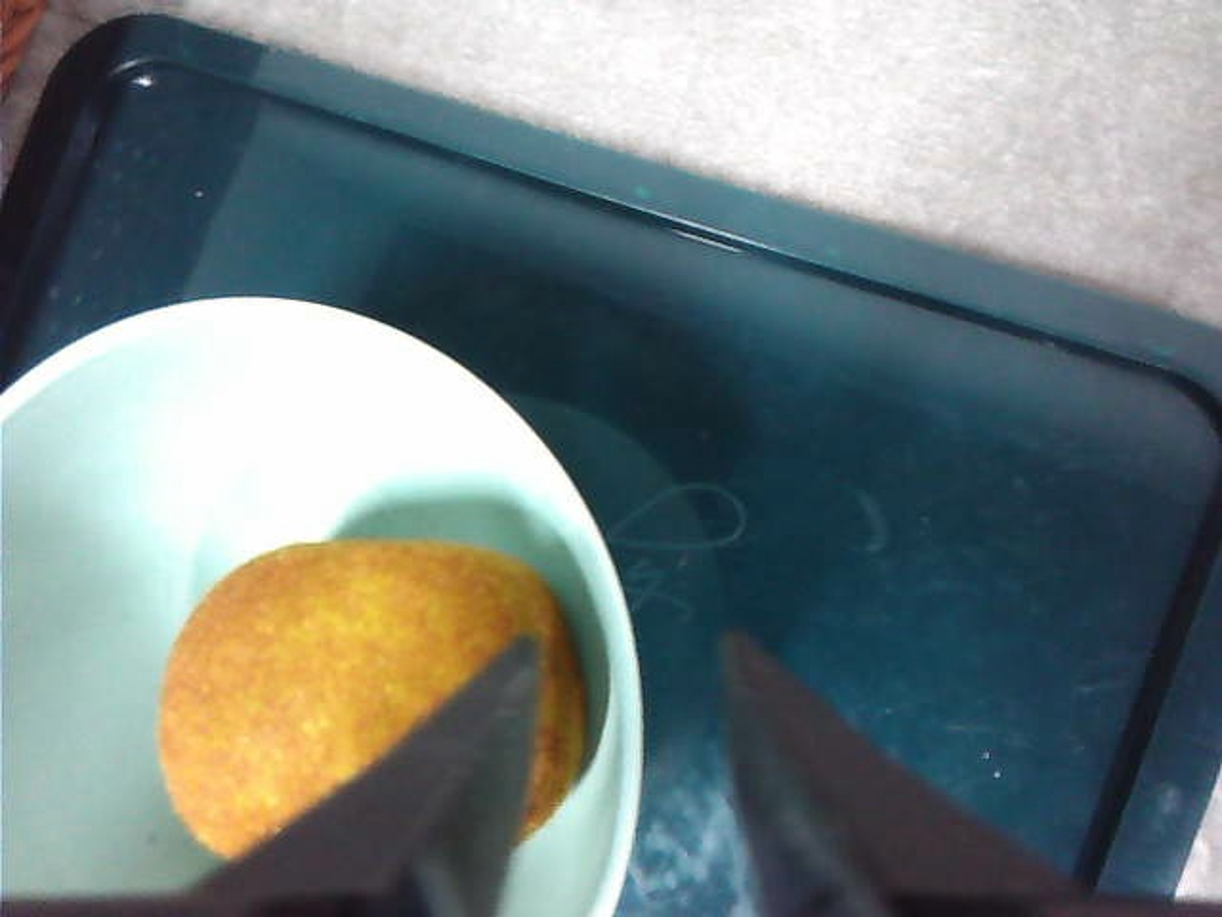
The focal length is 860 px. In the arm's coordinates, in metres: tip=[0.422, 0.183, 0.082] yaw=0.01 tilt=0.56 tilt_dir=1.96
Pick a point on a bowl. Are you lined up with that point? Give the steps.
Bowl: pixel (115, 495)
Where the gripper would land: (633, 663)
Error right in the image ≈ -0.096 m
Error up in the image ≈ 0.026 m
Image right, in the arm's axes = (cos(yaw), sin(yaw)) = (cos(0.01), sin(0.01)) = (1.000, 0.010)
Image up, in the arm's axes = (-sin(yaw), cos(yaw)) = (-0.010, 1.000)
Move = error right × image right + error up × image up = -0.096 × (1.000, 0.010) + 0.026 × (-0.010, 1.000) = (-0.096, 0.025) m
New position = tip + move = (0.422, 0.183) + (-0.096, 0.025) = (0.326, 0.208) m
Distance to move = √((-0.096)² + 0.025²) = 0.099 m
Lined up (within 0.02 m)? 0.099 ≥ 0.02, so no
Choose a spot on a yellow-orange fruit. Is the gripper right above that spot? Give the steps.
Yellow-orange fruit: pixel (342, 688)
Where the gripper would land: (633, 663)
Error right in the image ≈ -0.043 m
Error up in the image ≈ -0.005 m
Image right, in the arm's axes = (cos(yaw), sin(yaw)) = (cos(0.01), sin(0.01)) = (1.000, 0.010)
Image up, in the arm's axes = (-sin(yaw), cos(yaw)) = (-0.010, 1.000)
Move = error right × image right + error up × image up = -0.043 × (1.000, 0.010) + (-0.005) × (-0.010, 1.000) = (-0.043, -0.005) m
New position = tip + move = (0.422, 0.183) + (-0.043, -0.005) = (0.379, 0.178) m
Distance to move = √((-0.043)² + (-0.005)²) = 0.043 m
Lined up (within 0.02 m)? 0.043 ≥ 0.02, so no
